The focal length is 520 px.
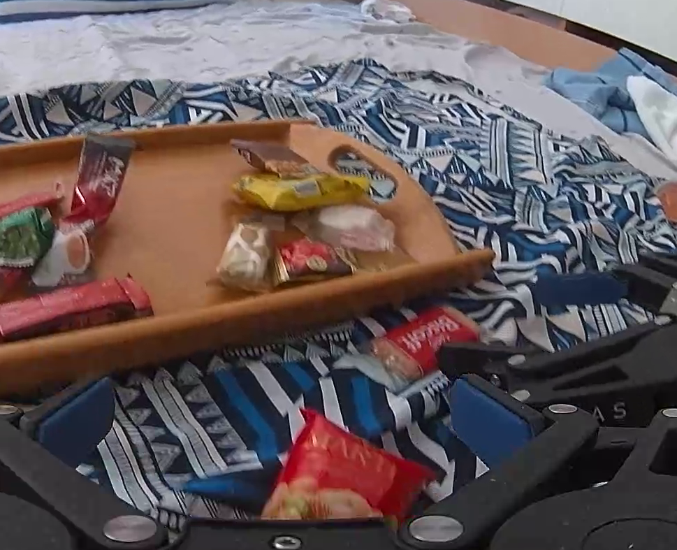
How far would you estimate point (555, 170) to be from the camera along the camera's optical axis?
521 millimetres

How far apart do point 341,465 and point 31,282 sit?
187 millimetres

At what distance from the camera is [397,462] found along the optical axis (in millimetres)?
174

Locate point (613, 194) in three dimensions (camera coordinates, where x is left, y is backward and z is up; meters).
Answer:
(-0.301, -0.506, 0.083)

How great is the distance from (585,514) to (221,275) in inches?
9.09

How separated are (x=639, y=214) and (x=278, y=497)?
46.4 centimetres

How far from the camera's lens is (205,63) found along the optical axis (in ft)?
2.33

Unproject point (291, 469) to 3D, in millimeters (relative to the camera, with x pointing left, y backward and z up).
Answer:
(14, -164, -64)

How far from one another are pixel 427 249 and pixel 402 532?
0.913 feet

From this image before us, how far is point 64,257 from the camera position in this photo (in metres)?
0.25

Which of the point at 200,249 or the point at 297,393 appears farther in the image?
the point at 200,249

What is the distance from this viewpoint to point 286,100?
54.4 centimetres

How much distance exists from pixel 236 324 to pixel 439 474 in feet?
0.37

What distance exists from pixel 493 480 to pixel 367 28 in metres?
1.16

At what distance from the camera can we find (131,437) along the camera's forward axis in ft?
0.63

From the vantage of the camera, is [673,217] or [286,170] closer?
[286,170]

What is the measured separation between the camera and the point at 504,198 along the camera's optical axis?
451 millimetres

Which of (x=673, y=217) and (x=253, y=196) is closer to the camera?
(x=253, y=196)

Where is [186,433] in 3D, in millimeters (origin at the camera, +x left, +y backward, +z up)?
(62, -202, -66)

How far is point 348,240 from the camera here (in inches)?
12.53

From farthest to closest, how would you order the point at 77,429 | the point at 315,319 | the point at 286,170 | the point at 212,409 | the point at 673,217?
the point at 673,217 > the point at 286,170 > the point at 315,319 > the point at 212,409 > the point at 77,429

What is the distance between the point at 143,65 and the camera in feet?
2.19

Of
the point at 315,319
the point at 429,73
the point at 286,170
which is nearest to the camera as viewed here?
the point at 315,319
